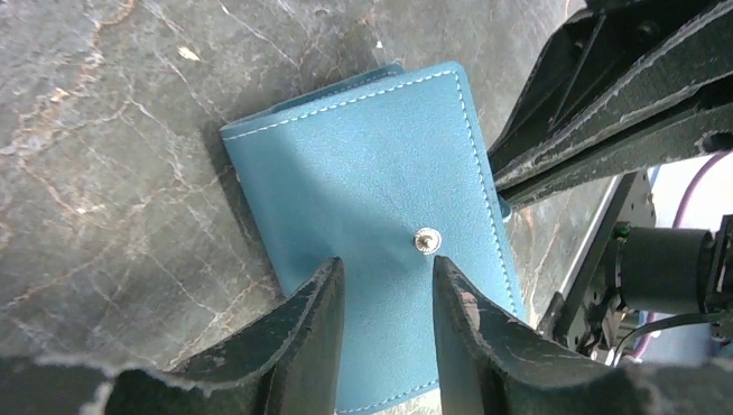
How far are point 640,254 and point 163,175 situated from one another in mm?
318

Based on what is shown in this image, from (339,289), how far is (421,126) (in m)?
0.056

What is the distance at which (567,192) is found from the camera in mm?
318

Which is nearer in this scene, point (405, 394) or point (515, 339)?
point (515, 339)

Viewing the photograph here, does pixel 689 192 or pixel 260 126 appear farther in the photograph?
pixel 689 192

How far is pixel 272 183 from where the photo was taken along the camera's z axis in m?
0.142

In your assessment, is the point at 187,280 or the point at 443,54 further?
the point at 443,54

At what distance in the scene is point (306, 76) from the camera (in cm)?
16.9

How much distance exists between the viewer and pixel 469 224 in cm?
15.5

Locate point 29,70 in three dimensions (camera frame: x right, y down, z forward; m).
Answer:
(-0.077, -0.032, 0.115)

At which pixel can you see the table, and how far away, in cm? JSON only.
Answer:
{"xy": [55, 160], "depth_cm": 11.9}

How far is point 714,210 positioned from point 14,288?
694mm

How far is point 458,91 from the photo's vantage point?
14.7cm

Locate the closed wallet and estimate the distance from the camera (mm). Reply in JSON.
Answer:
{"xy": [359, 150], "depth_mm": 144}

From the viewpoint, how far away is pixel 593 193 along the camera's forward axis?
34.9cm

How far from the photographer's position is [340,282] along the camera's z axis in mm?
130

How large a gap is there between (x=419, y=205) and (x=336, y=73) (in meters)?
0.062

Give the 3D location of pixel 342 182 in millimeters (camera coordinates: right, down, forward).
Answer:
(-7, -7, 145)

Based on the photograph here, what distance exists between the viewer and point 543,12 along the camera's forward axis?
291 millimetres
